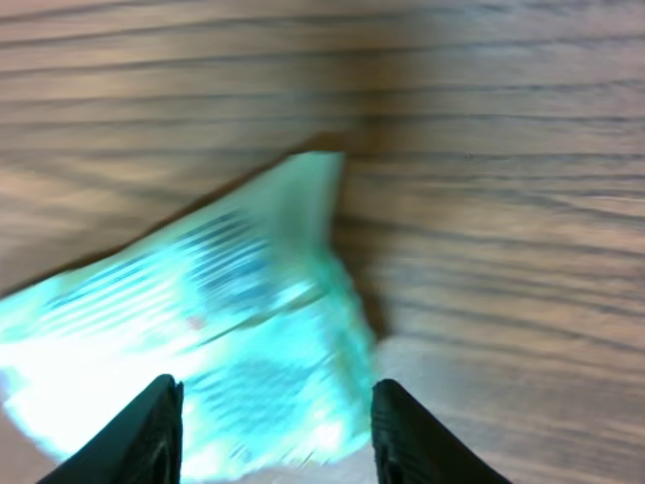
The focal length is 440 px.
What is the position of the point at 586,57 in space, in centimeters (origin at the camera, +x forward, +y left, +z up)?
(9.9, -5.8, 4.1)

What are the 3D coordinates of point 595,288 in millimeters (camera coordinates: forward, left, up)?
(120, -72, -12)

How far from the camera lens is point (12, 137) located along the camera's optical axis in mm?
117

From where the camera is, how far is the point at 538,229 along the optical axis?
11.5cm

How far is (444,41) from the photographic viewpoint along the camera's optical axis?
0.10 meters

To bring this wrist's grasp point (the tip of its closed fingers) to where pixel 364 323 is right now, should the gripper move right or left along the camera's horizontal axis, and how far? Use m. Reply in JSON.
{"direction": "right", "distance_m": 0.020}

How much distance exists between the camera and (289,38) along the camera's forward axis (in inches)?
4.02

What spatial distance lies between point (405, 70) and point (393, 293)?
59 millimetres

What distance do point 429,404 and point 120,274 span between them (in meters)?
0.10

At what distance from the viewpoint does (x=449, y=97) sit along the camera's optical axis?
0.10m

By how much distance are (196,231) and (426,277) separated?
63 mm

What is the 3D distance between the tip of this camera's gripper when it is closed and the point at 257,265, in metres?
0.03

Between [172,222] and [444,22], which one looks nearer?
[444,22]

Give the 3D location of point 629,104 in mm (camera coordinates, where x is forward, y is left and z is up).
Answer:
(102, -69, 31)

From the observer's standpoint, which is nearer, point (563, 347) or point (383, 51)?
point (383, 51)

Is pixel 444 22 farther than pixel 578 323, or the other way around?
pixel 578 323

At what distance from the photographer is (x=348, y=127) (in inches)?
4.29

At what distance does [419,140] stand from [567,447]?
10.8cm

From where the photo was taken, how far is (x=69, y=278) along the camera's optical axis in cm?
12.1

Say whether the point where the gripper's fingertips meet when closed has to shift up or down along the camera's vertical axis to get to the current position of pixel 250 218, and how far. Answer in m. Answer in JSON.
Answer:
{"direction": "up", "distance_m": 0.040}

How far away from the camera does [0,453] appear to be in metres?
0.17

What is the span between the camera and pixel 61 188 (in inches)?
4.79

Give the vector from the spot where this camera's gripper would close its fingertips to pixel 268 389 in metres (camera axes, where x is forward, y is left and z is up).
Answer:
(0.019, 0.007, -0.004)

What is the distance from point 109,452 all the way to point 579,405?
0.13 meters

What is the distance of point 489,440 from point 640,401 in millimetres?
43
